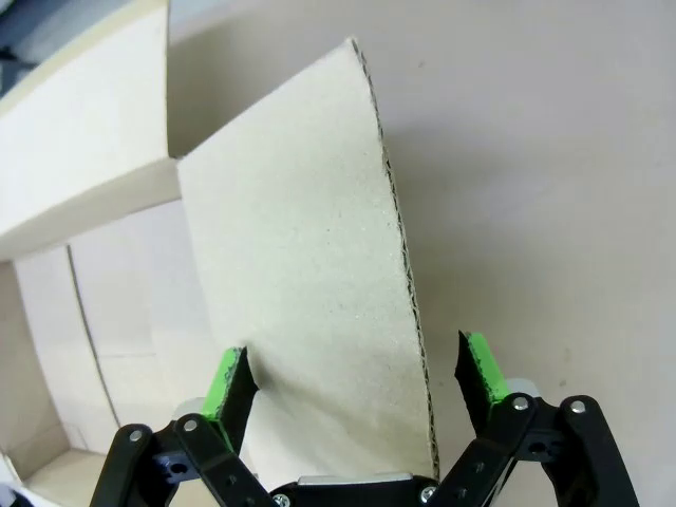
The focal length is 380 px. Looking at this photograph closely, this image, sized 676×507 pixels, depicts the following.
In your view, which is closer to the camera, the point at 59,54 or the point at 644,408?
the point at 59,54

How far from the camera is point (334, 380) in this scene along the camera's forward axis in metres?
0.123

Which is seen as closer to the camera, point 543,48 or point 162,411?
point 543,48

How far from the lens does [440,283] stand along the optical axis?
0.260 metres

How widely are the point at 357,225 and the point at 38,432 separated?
0.482 metres

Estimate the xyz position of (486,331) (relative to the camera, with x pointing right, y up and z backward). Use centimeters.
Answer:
(10.5, -5.0, -25.9)

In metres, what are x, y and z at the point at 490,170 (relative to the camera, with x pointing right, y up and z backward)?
(0.103, 0.062, -0.243)

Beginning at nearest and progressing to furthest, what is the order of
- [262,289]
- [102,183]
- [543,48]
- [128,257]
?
[262,289] < [102,183] < [543,48] < [128,257]

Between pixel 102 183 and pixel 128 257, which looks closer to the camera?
pixel 102 183

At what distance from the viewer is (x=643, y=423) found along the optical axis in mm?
239

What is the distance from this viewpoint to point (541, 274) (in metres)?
0.245

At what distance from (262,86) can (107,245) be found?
198mm

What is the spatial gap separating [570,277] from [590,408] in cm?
18.4

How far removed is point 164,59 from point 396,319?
188mm

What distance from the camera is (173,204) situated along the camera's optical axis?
0.282 m

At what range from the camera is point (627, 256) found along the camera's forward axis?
229 mm

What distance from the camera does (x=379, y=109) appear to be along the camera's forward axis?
0.827 ft

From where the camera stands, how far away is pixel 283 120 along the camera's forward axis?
11.8 centimetres

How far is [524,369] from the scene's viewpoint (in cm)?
25.6

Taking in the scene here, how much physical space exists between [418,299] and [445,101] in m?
0.139

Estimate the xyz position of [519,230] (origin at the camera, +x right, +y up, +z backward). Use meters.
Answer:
(0.124, 0.021, -0.244)

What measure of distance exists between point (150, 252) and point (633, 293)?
38.5cm

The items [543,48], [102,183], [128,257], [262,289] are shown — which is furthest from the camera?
[128,257]
